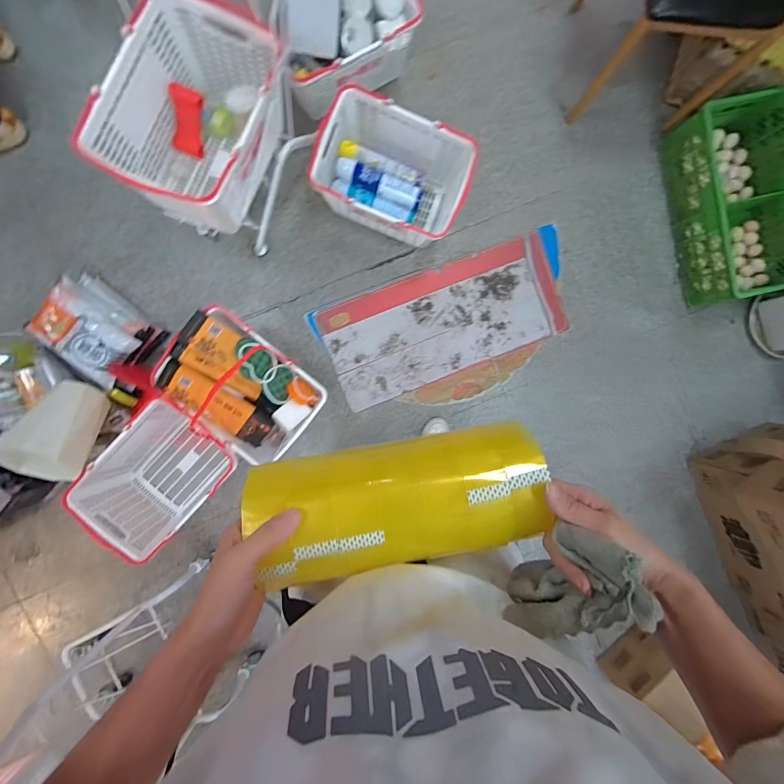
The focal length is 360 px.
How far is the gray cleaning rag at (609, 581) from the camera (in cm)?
33.7
